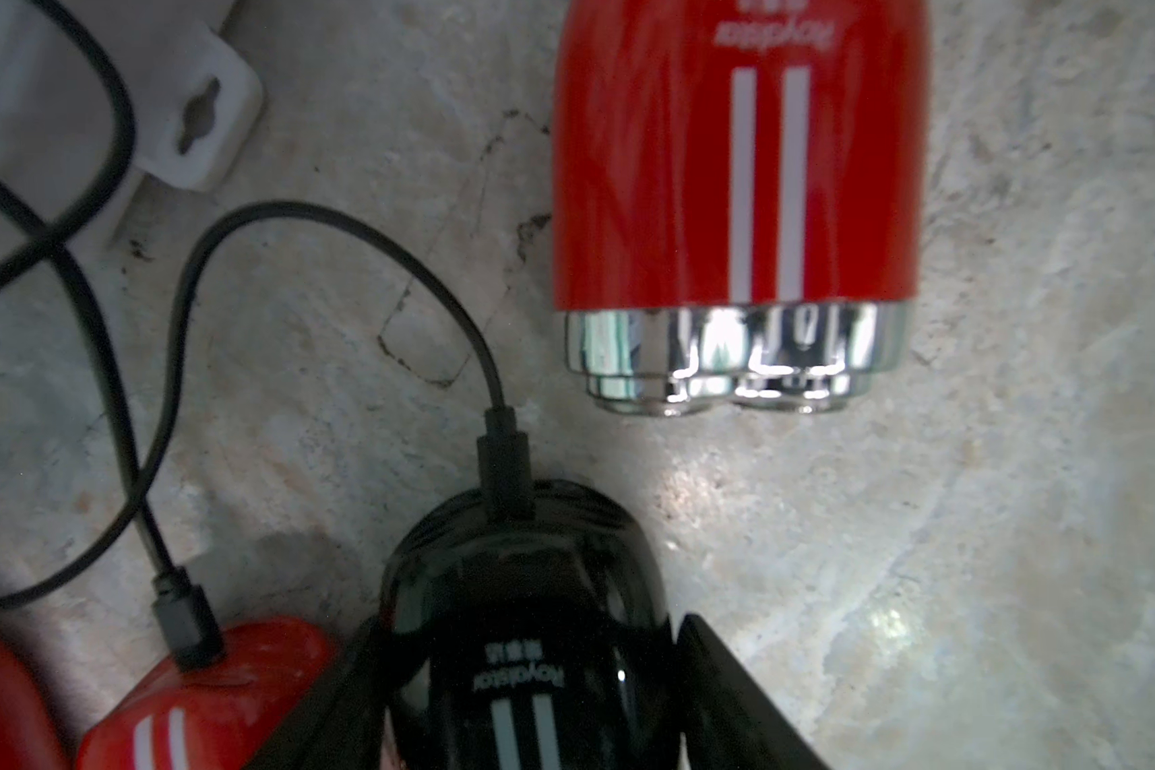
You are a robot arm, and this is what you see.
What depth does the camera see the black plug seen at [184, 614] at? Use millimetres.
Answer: approx. 90 mm
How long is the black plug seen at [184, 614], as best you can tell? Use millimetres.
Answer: approx. 19 mm
